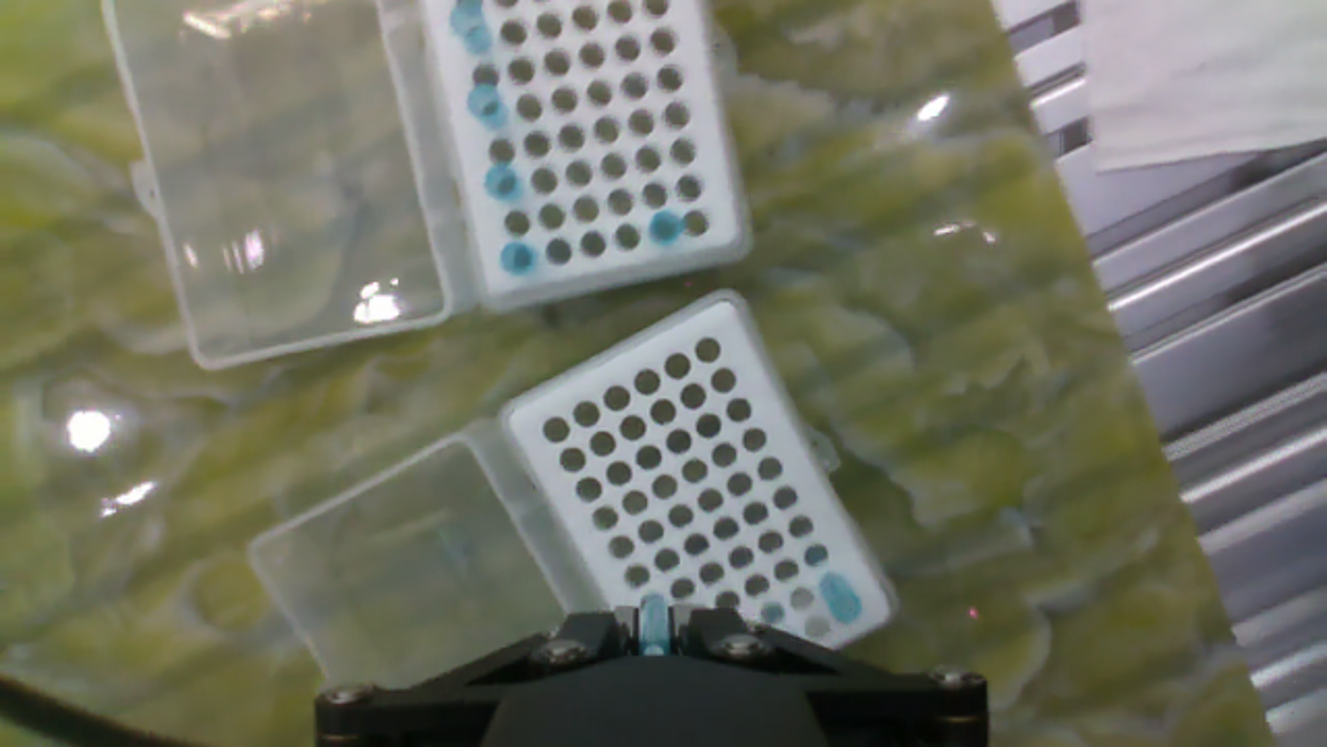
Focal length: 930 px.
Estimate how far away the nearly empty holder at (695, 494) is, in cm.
32.5
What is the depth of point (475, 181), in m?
0.308
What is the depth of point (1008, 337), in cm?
37.1
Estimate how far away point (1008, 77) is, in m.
0.357
